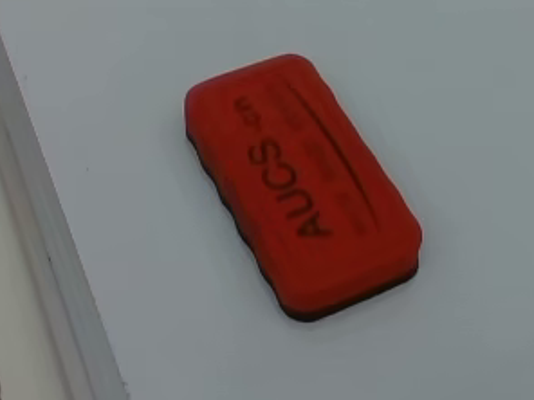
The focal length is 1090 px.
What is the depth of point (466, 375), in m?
0.399
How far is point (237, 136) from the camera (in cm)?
42.9
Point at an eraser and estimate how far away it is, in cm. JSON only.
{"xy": [332, 235], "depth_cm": 40.4}
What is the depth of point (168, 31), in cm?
49.5
